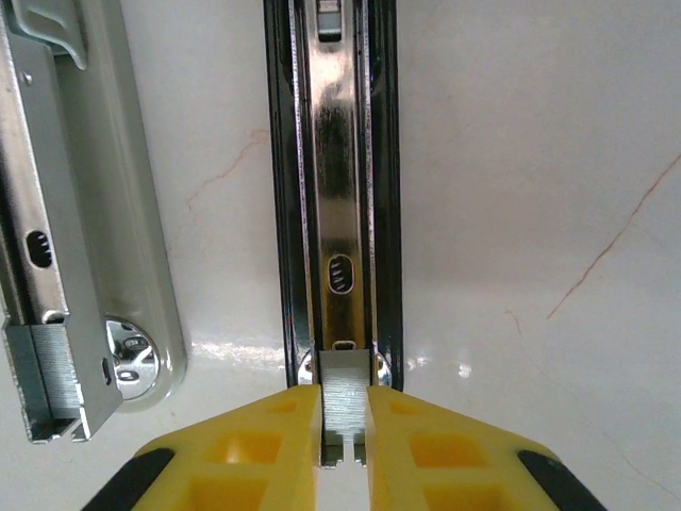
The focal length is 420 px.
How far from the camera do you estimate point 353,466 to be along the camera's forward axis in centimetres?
14.6

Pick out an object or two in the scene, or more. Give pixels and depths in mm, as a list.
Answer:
- table [532, 160]: 116 mm
- single staple strip [343, 389]: 103 mm
- pale stapler [75, 213]: 101 mm
- black stapler [341, 160]: 98 mm

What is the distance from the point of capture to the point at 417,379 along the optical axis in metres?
0.136

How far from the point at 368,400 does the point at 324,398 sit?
2.4 centimetres

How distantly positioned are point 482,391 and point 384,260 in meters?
0.060

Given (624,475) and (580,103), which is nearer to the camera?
(580,103)

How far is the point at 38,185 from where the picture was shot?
0.092 metres

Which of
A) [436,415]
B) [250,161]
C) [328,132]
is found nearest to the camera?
[436,415]

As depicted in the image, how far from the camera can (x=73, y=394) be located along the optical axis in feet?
0.340

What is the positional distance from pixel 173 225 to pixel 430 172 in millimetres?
76

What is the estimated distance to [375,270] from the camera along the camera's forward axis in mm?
103

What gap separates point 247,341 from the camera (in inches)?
5.26

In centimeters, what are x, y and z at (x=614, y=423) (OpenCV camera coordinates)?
(9.2, 5.6, 13.9)

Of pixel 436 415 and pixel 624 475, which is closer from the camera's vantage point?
pixel 436 415

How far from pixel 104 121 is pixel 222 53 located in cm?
3.6

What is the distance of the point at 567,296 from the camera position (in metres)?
0.127

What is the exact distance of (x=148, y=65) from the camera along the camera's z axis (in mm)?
112

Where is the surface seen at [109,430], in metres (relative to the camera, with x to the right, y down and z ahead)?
(-0.080, 0.061, 0.145)
